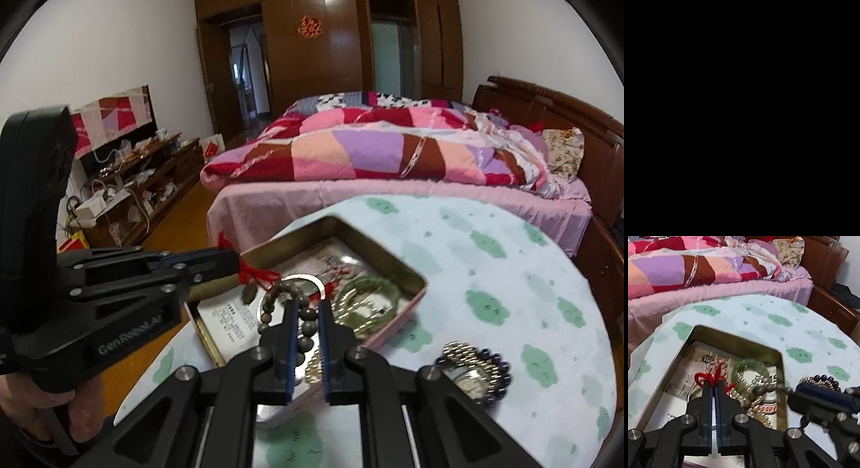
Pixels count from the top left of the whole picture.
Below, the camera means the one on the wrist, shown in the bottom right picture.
The open metal tin at 737,341 appears at a camera distance of 27.5 cm.
The patchwork quilt at 668,271 appears at a camera distance of 66.7 cm.
The spot at pixel 840,254 appears at a camera distance of 126.1 cm.
The spot at pixel 790,338 appears at a camera distance of 39.2 cm.
The spot at pixel 797,288 appears at a camera distance of 129.9 cm.
The spot at pixel 783,437 appears at a camera distance of 7.3 cm.
